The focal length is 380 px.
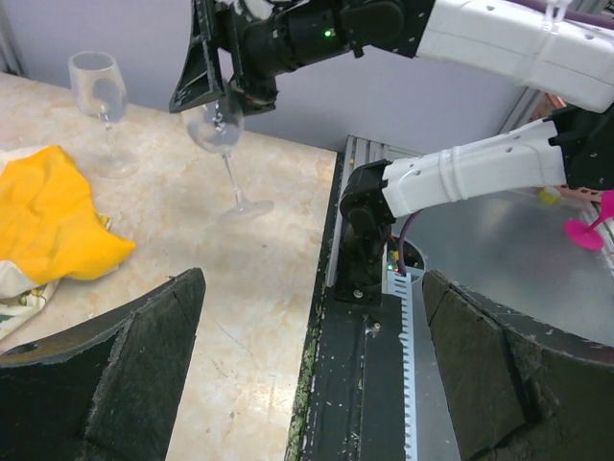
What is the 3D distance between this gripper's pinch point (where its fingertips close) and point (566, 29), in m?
0.323

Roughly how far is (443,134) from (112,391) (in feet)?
2.607

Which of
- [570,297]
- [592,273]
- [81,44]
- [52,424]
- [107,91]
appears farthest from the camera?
[81,44]

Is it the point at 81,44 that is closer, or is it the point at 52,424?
the point at 52,424

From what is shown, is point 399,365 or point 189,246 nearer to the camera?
point 399,365

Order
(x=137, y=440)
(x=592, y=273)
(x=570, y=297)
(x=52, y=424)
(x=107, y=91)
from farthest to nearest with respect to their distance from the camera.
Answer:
(x=592, y=273) → (x=570, y=297) → (x=107, y=91) → (x=137, y=440) → (x=52, y=424)

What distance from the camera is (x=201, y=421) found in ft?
1.310

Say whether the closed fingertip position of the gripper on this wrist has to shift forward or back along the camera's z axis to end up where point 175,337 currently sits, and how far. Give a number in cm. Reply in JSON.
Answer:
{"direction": "back", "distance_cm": 3.1}

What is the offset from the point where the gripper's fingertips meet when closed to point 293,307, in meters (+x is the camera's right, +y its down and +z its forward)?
(-0.026, 0.085, 0.362)

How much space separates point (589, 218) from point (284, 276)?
65.2cm

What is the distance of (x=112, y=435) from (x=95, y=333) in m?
0.023

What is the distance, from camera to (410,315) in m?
0.532

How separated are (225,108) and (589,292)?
644mm

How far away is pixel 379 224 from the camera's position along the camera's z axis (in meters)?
0.491

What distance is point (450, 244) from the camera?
2.105 feet

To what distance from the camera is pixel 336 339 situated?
48.7 centimetres

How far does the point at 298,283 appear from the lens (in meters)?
0.539

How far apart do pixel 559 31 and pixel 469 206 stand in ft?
1.445

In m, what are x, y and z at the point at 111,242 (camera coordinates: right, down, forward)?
(-0.251, 0.014, 0.468)

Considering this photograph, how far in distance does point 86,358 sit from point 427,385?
468 millimetres

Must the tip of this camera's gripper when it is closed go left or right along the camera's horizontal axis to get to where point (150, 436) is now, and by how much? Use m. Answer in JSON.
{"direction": "left", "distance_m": 0.045}

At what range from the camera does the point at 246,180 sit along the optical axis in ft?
2.174

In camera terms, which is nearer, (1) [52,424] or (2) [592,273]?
(1) [52,424]

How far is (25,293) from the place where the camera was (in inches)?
16.82

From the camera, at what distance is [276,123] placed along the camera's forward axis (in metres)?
0.813

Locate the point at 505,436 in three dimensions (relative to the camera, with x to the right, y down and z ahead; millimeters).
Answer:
(45, 47, 86)

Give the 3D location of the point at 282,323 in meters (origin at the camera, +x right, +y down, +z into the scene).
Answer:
(-0.039, 0.121, 0.493)
